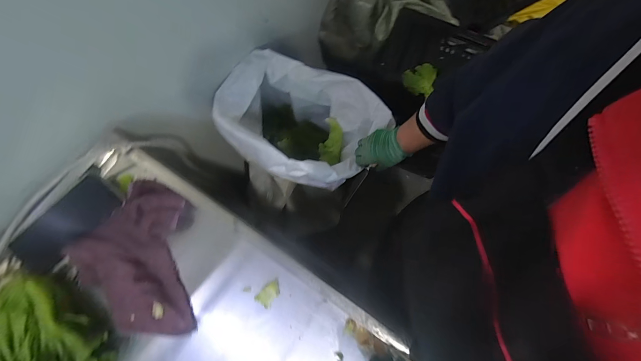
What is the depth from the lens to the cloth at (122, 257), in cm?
41.1
